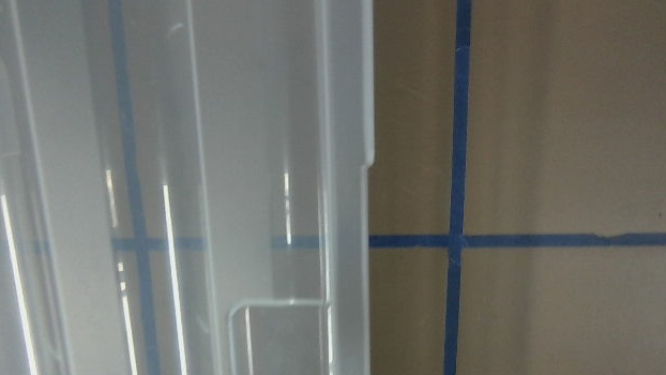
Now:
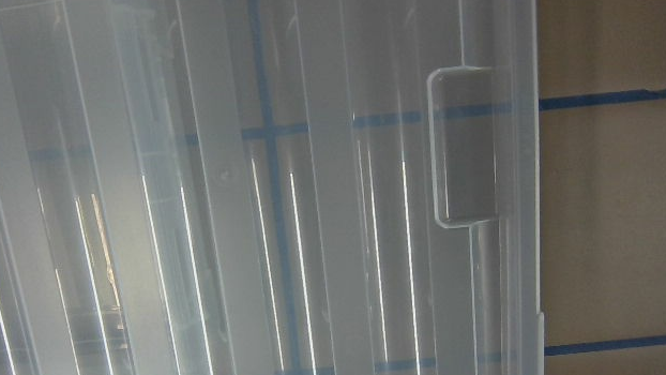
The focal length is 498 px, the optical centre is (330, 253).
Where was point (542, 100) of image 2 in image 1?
[469, 235]
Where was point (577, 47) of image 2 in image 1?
[516, 179]
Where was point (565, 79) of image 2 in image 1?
[499, 215]
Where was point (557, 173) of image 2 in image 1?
[482, 319]
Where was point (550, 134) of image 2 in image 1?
[477, 275]
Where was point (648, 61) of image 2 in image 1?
[600, 202]
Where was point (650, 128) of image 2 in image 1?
[597, 278]
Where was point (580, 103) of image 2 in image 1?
[515, 243]
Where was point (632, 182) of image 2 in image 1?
[570, 337]
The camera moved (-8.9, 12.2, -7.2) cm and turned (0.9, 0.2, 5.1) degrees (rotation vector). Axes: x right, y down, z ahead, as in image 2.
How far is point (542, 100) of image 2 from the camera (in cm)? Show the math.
Match in image 1: (469, 235)
Lens distortion: small
Without the rotation = (469, 235) rotated by (-0.9, -0.2, -5.1) degrees = (465, 231)
Disparity in y = 231 − 100 = 131 px
Pixels from centre = 231 − 253 = -22 px
Depth = (focal length × move down − pixels from centre × move ahead) / disparity = (498 × 12.2 − (-22) × (-7.2)) / 131 = (6075.6 − 158.4) / 131 = 5917.2 / 131 = 45.2 cm
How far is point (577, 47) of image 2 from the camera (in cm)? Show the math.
Match in image 1: (516, 179)
Lens distortion: small
Without the rotation = (516, 179) rotated by (-0.9, -0.2, -5.1) degrees = (507, 171)
Disparity in y = 171 − 47 = 124 px
Pixels from centre = 171 − 253 = -82 px
Depth = (focal length × move down − pixels from centre × move ahead) / disparity = (498 × 12.2 − (-82) × (-7.2)) / 124 = (6075.6 − 590.4) / 124 = 5485.2 / 124 = 44.2 cm
